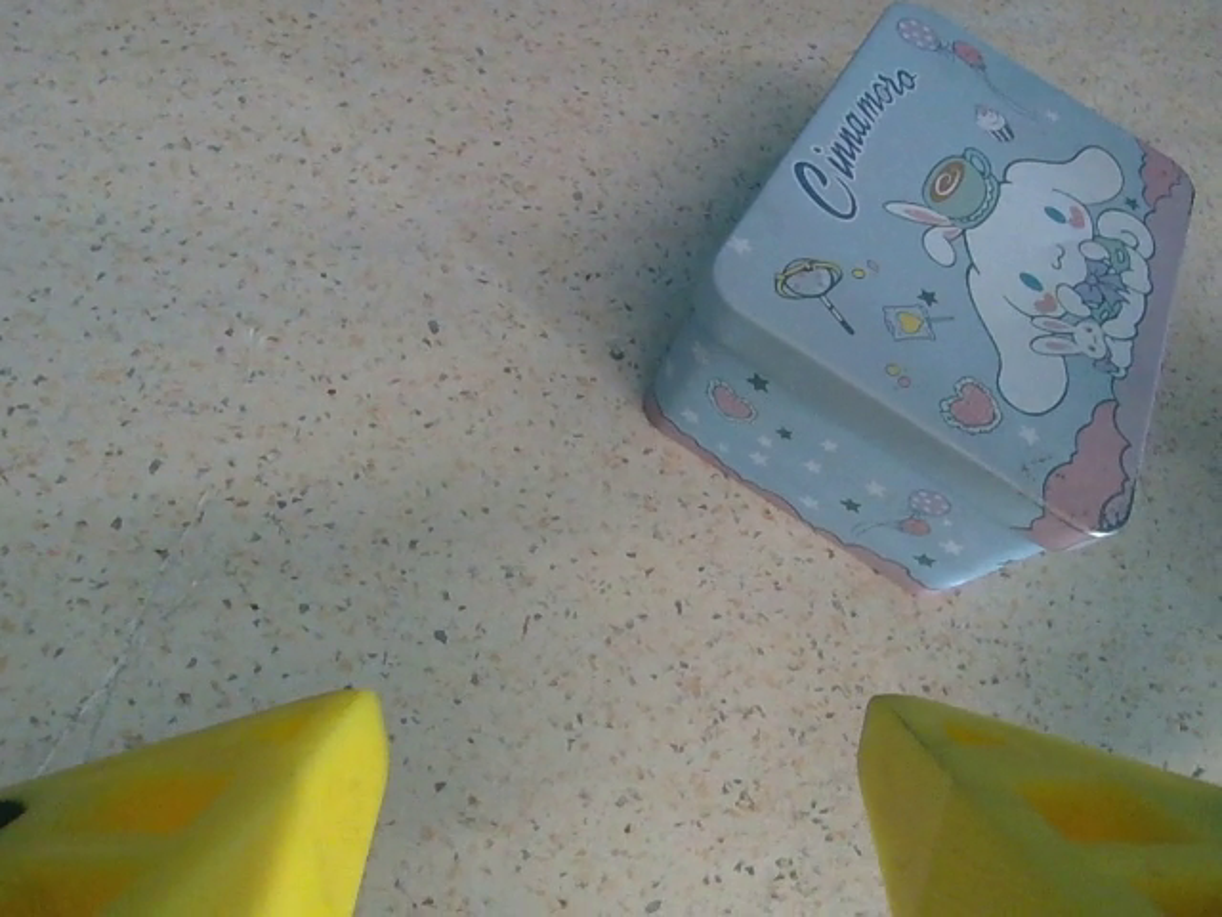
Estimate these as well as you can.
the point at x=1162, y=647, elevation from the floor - 0 inches
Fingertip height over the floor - 5 inches
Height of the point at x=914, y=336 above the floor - 3 inches
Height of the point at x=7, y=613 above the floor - 0 inches
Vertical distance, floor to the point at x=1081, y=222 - 3 inches
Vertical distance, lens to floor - 9 inches
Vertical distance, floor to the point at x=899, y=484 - 2 inches
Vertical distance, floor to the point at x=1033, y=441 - 3 inches
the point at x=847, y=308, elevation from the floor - 3 inches
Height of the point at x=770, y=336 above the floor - 3 inches
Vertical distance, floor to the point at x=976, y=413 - 3 inches
